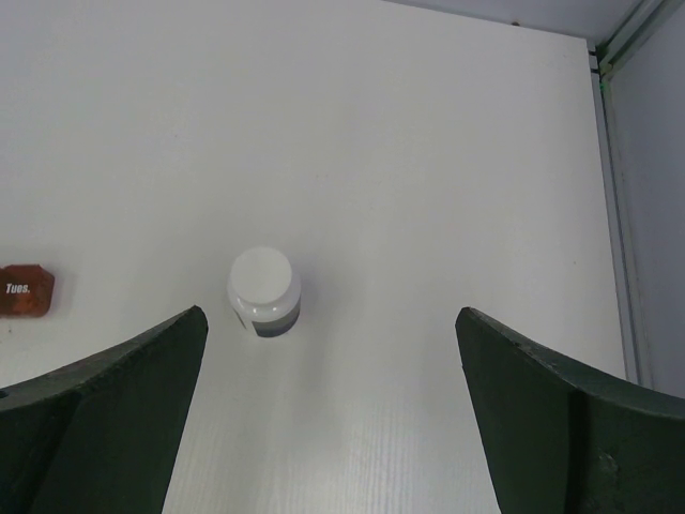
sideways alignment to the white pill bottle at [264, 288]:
Left 45 mm.
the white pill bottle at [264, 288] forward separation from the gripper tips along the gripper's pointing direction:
76 mm.
